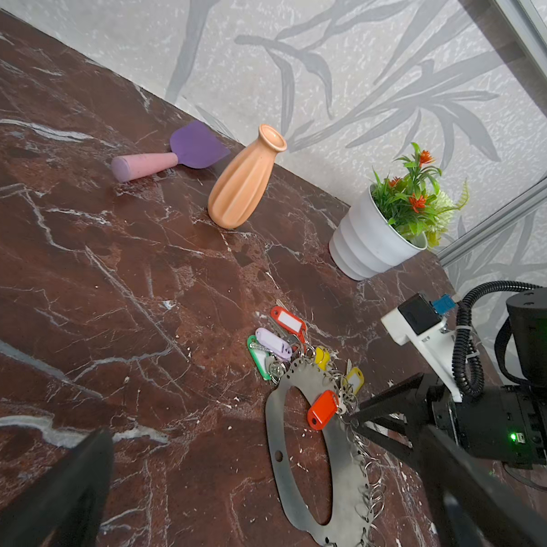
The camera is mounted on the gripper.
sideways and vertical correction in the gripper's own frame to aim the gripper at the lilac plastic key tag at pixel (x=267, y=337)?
The gripper should go 0.7 centimetres to the right and 13.2 centimetres down.

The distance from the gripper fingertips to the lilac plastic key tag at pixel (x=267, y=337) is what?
My estimate: 25.8 centimetres.

